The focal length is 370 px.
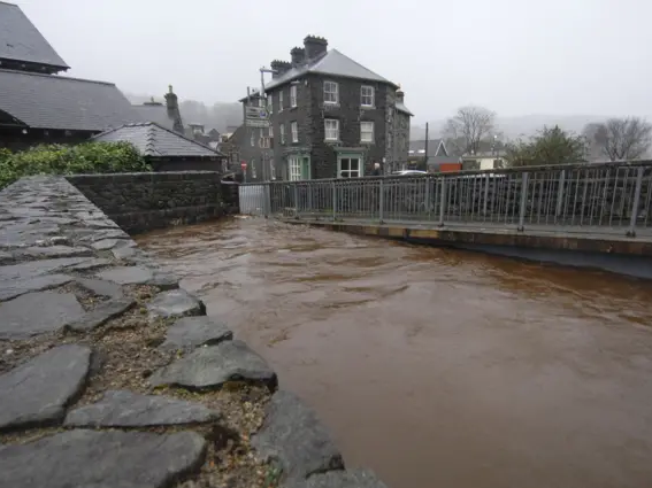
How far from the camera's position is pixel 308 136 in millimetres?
25703

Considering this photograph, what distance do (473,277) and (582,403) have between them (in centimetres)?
302

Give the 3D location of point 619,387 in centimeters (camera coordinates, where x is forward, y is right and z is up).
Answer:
(266, 219, -107)

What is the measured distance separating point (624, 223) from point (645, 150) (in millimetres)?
66362

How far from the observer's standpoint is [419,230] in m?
7.61

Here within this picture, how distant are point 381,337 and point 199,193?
8.82 meters

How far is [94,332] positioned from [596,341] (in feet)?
13.1

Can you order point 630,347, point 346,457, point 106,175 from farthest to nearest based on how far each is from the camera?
point 106,175 → point 630,347 → point 346,457

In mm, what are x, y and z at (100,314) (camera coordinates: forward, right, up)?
(1857, -1099, -342)

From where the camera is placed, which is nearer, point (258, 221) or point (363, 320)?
point (363, 320)

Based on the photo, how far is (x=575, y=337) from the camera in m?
3.46

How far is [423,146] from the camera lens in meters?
57.3

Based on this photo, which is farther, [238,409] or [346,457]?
[346,457]

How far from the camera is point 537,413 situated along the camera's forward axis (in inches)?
93.4

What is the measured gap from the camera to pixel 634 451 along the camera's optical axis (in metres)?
2.05

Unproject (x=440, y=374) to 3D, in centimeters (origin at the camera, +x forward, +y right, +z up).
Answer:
(282, 89, -101)

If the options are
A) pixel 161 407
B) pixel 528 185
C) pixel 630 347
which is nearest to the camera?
pixel 161 407

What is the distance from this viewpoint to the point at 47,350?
1498mm

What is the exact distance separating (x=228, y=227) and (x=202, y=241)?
1.89 meters

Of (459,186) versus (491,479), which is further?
(459,186)

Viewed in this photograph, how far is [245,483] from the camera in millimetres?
960

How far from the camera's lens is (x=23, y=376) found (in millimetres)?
1319

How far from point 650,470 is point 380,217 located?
6.92m
